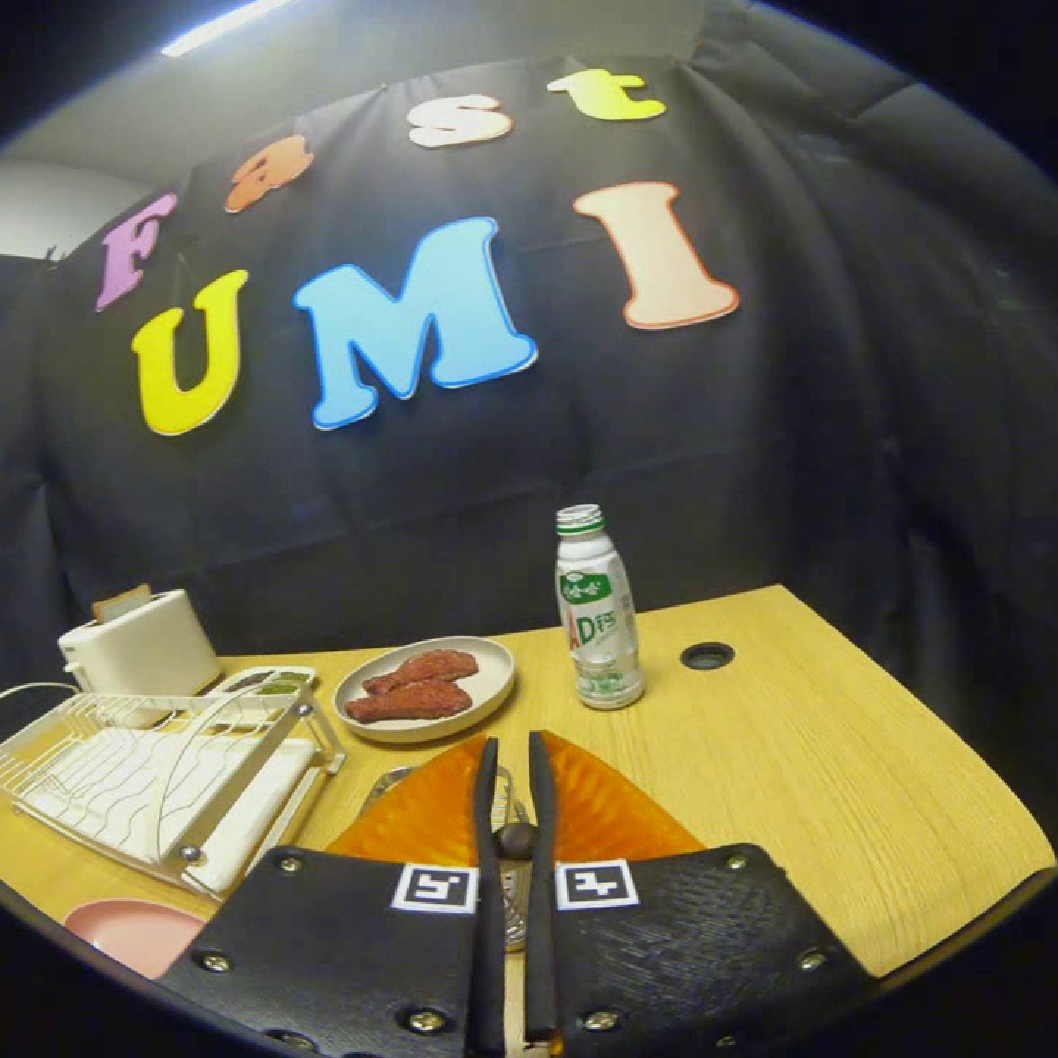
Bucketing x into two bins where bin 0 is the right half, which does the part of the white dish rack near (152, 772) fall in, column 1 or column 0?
Column 1.

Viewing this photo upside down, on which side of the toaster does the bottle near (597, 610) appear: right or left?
Left.

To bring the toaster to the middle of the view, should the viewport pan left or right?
Left.

